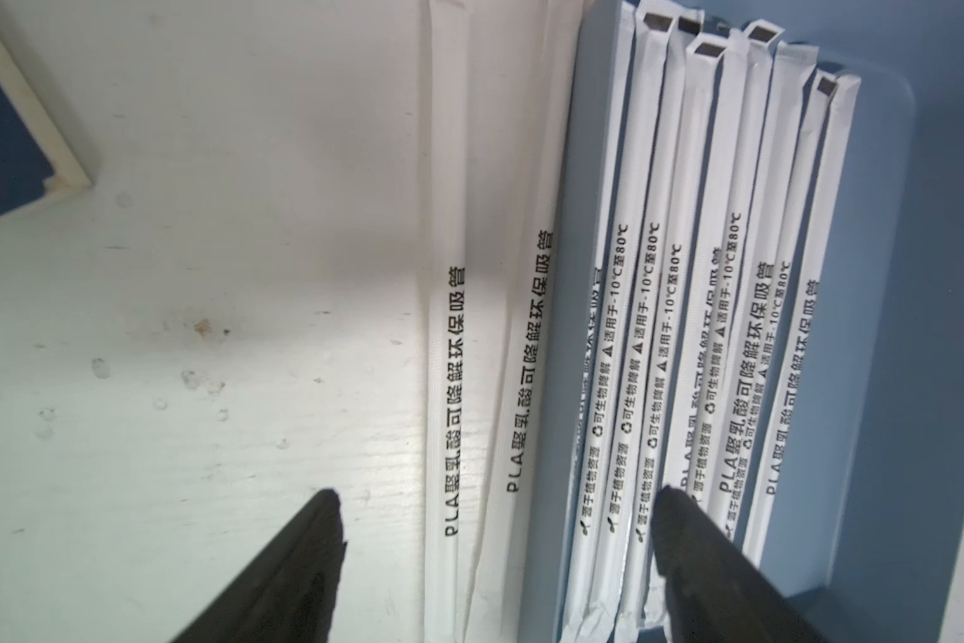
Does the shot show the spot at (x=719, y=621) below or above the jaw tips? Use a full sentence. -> In the shot, the spot at (x=719, y=621) is below the jaw tips.
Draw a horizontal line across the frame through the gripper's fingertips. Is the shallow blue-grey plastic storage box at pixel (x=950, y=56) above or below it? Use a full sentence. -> The shallow blue-grey plastic storage box at pixel (x=950, y=56) appears above the gripper's fingertips in the frame.
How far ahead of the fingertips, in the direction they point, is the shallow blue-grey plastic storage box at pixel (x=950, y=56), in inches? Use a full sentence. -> The along-axis distance from the fingertips to the shallow blue-grey plastic storage box at pixel (x=950, y=56) works out to 5.0 inches.
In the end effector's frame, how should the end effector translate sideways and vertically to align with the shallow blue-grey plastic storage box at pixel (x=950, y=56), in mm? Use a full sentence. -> Aligning the claw with the shallow blue-grey plastic storage box at pixel (x=950, y=56) in the gripper's own frame takes 177 millimetres right and 82 millimetres up.
